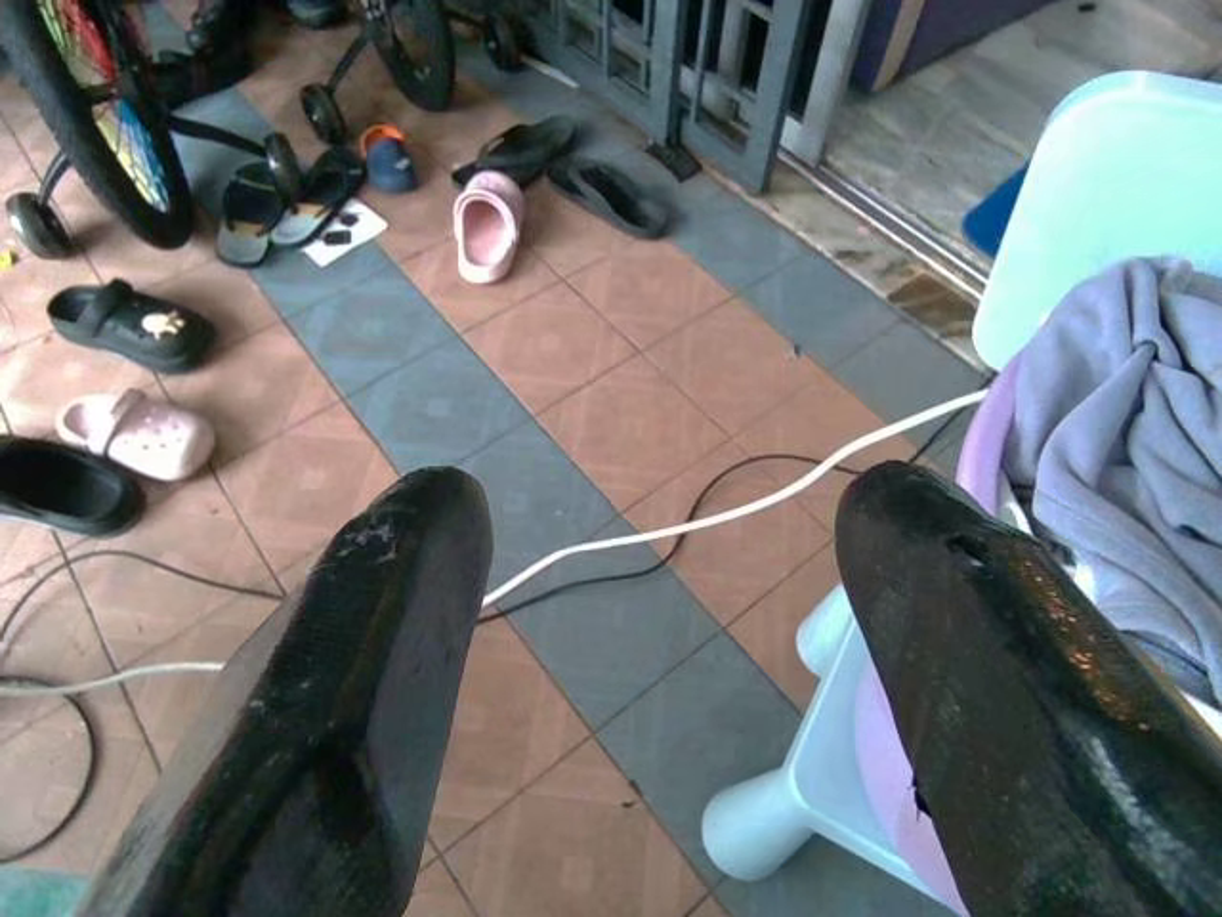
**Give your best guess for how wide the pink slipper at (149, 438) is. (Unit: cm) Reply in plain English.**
For the pink slipper at (149, 438), the width is 8.8 centimeters.

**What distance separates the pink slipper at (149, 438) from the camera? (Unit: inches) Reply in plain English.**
The pink slipper at (149, 438) has a depth from the camera of 37.0 inches.

